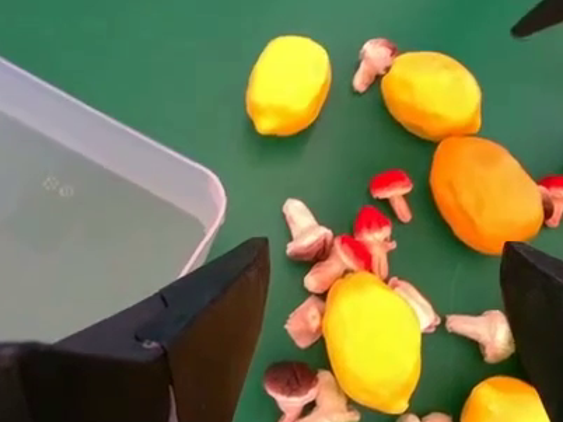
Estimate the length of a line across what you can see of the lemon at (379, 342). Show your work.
True span ≈ 4.7 cm
Endpoints: (324, 342), (420, 342)
Span in the image = 420 − 324 = 96 px
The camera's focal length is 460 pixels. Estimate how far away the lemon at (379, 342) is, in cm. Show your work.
Depth = focal length × true span / span in the image = 460 × 4.7 / 96 = 22.5 cm
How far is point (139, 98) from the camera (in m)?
0.276
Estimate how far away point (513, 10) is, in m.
0.378
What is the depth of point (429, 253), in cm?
28.3
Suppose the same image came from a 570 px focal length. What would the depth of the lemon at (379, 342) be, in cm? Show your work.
Depth = focal length × true span / span in the image = 570 × 4.7 / 96 = 27.9 cm
